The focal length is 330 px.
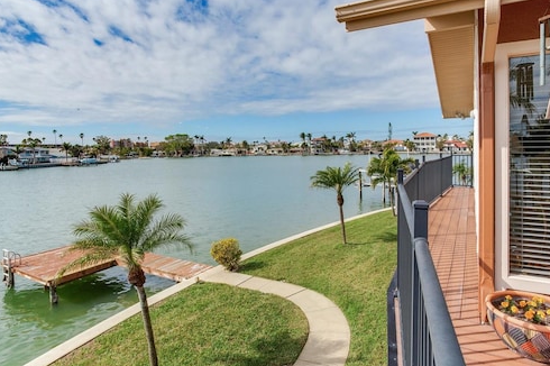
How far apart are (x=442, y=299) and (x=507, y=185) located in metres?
3.44

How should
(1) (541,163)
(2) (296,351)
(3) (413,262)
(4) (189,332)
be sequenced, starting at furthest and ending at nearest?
1. (4) (189,332)
2. (2) (296,351)
3. (1) (541,163)
4. (3) (413,262)

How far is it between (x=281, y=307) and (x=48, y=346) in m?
7.62

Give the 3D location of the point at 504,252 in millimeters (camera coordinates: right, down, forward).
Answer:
(2541, 757, 3668)

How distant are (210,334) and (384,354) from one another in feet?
13.7

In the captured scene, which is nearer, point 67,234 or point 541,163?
point 541,163

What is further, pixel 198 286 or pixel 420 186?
pixel 198 286

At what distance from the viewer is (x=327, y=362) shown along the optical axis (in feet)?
21.9

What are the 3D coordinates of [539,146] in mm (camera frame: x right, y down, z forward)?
(2811, -392, 3452)

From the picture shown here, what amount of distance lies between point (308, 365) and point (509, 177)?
16.8 feet

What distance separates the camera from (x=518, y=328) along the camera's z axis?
3.09 m

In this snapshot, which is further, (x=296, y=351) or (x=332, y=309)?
(x=332, y=309)

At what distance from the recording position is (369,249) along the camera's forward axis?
12.9 m

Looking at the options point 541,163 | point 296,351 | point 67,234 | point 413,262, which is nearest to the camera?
point 413,262

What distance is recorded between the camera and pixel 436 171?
9.12 m

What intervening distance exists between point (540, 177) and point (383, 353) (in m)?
4.49

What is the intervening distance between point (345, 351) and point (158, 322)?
5.13m

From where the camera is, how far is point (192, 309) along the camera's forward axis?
9734mm

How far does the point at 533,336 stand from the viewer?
9.86 feet

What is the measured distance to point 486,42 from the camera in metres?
3.21

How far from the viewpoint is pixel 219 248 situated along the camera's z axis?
495 inches

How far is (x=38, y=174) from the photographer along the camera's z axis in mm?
76595

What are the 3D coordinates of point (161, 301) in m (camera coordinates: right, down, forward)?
(-3.48, 3.60, 10.42)
